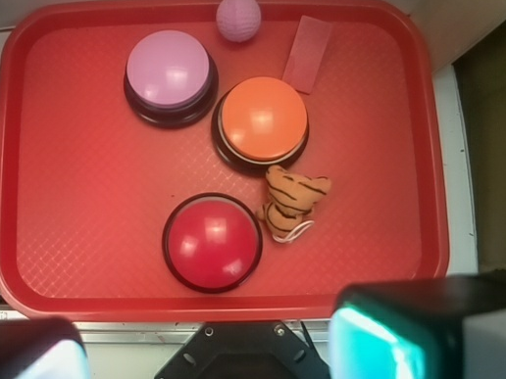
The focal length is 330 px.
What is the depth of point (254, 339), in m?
0.288
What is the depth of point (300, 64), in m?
0.309
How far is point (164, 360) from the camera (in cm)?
31.1
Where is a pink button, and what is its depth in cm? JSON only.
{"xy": [170, 71], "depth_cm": 28.6}
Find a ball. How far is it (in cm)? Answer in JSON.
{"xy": [237, 18], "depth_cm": 28.4}
